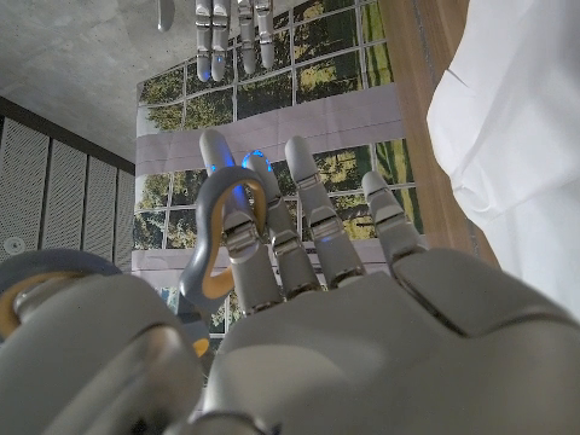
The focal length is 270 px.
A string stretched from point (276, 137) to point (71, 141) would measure 127.1 cm.
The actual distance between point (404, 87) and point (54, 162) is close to 158.0 cm.
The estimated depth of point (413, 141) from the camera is 63.4 cm.
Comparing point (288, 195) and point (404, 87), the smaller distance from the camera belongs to point (404, 87).
